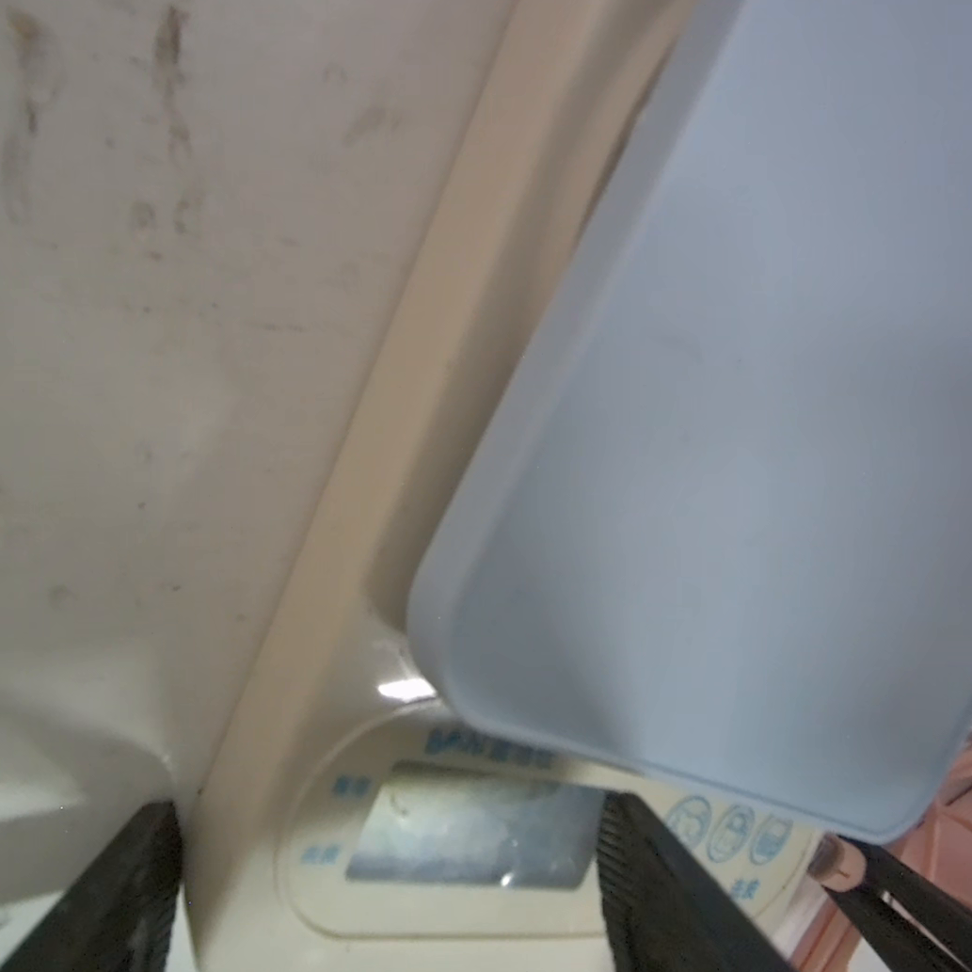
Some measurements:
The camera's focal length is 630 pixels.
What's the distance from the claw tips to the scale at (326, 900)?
About 13 mm.
